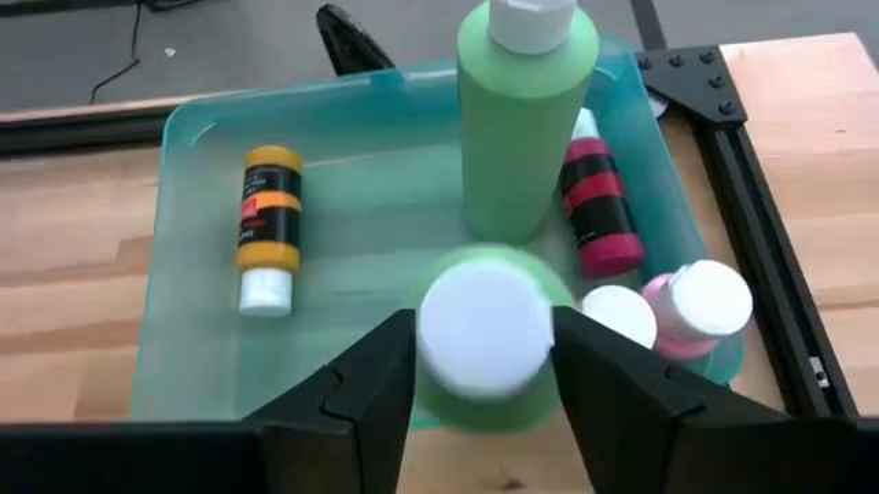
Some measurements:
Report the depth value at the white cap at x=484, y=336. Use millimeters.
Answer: 95mm
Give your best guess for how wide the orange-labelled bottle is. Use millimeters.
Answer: 34mm
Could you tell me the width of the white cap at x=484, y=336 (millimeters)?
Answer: 29mm
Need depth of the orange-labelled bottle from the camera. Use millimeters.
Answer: 274mm
